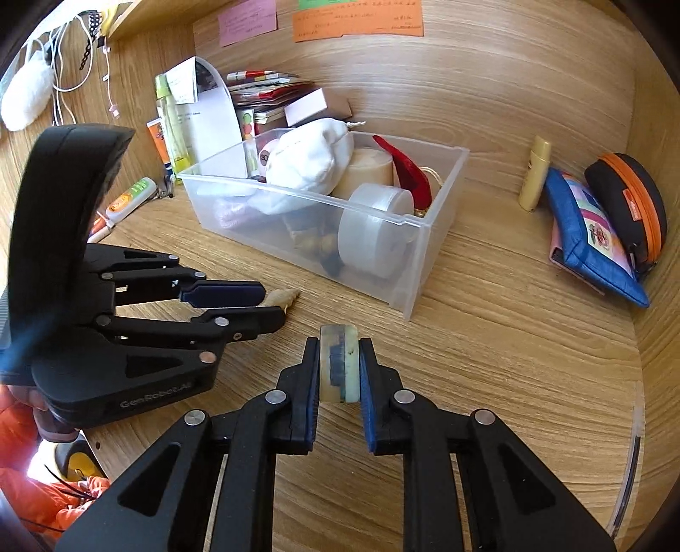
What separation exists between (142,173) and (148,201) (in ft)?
0.284

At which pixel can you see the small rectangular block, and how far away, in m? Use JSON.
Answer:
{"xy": [337, 362], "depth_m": 0.107}

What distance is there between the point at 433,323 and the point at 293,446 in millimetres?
136

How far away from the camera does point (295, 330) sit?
0.577 ft

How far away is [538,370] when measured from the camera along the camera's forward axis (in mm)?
134

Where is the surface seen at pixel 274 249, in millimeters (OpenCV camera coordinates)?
(-52, -28, 221)

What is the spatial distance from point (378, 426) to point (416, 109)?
1.273 feet

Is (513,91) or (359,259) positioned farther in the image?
(513,91)

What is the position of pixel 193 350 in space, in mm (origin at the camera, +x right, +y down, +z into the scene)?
(-63, 30, 101)

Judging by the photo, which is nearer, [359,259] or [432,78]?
[359,259]

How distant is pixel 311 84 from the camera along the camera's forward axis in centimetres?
33.9

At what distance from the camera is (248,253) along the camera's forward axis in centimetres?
23.9

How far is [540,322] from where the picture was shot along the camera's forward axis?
16.1 cm

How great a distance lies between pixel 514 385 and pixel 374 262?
124 millimetres

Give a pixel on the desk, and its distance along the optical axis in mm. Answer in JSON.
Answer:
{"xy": [488, 361], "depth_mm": 147}

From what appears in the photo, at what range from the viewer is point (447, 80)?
253mm

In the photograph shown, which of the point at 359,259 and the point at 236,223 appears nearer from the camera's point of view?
the point at 359,259

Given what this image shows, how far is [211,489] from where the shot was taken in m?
0.052

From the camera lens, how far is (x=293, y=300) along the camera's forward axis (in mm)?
196
